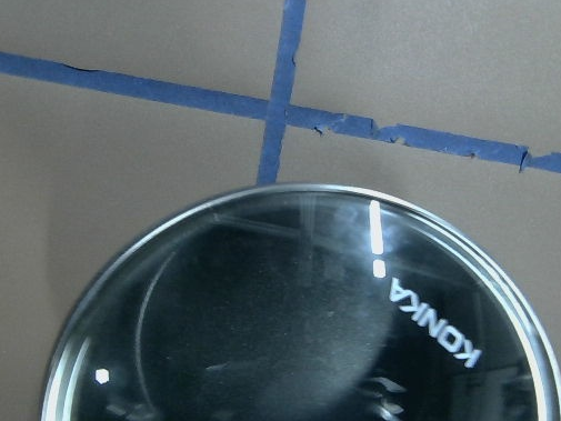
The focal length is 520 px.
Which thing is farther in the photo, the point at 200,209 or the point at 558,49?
the point at 558,49

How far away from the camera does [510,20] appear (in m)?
0.254

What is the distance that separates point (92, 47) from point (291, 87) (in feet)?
0.318

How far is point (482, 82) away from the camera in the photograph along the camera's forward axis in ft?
0.839

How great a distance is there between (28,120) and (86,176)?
3.8 centimetres

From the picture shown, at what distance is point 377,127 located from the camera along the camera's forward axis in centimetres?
25.6

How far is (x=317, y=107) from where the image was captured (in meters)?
0.254

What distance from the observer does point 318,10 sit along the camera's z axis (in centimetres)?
25.0

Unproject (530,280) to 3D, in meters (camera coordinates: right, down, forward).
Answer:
(0.129, 0.036, 0.265)

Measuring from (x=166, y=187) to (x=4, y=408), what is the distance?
0.137 m

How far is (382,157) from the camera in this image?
257 mm

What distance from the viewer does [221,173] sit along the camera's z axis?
0.254 metres

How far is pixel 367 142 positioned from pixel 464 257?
7.4cm

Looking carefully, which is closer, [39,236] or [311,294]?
[311,294]

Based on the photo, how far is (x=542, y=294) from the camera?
10.45 inches

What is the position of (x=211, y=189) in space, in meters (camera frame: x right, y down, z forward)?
(-0.034, -0.010, 0.254)

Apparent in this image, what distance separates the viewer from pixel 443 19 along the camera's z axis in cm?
25.3

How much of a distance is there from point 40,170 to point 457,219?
20.7 centimetres

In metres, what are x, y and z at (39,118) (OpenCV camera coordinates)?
(-0.116, -0.044, 0.249)

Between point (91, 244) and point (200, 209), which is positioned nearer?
point (200, 209)

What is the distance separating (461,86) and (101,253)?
0.643ft
